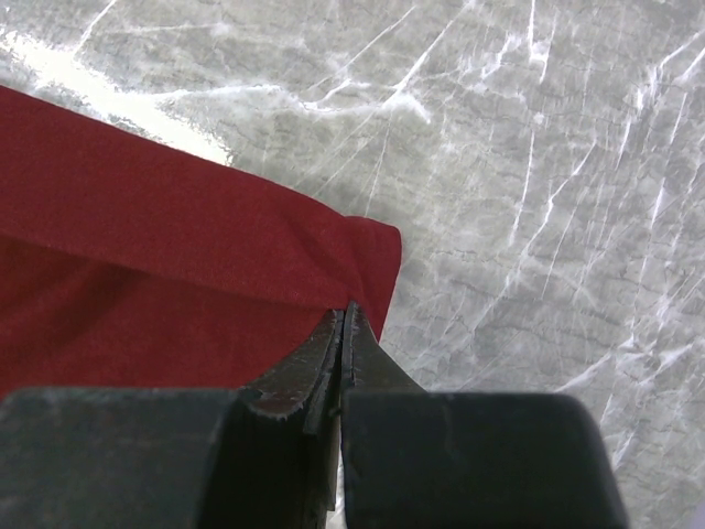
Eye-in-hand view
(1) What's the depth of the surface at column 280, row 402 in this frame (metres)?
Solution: around 0.071 metres
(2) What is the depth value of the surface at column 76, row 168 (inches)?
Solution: around 7.3 inches
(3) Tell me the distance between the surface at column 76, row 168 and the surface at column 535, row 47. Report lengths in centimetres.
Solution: around 21.9 centimetres
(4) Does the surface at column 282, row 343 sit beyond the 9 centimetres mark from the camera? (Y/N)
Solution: Y
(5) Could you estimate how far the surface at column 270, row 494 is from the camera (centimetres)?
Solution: around 4.9 centimetres
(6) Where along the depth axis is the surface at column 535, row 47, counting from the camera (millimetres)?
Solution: around 210 millimetres
